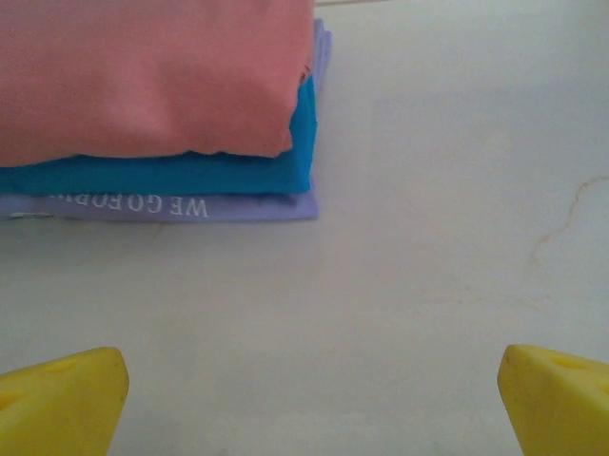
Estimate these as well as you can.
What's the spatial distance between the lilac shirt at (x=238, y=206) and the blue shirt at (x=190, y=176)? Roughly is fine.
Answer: 3 cm
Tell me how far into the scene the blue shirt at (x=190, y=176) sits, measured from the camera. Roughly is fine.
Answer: 17 cm
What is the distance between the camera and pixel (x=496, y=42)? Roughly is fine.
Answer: 31 cm
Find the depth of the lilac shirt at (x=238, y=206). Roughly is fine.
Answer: 19 cm
